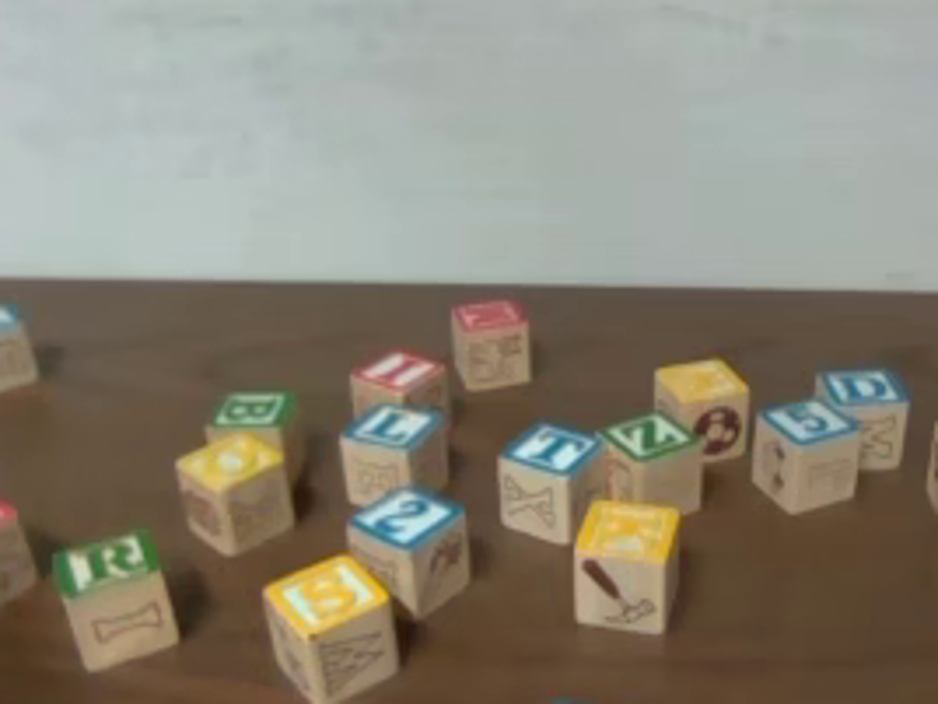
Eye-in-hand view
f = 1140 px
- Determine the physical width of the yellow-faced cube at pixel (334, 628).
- 38 mm
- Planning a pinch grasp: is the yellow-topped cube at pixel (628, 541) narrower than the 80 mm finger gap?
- yes
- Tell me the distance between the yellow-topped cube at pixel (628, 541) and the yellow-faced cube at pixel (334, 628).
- 97 mm
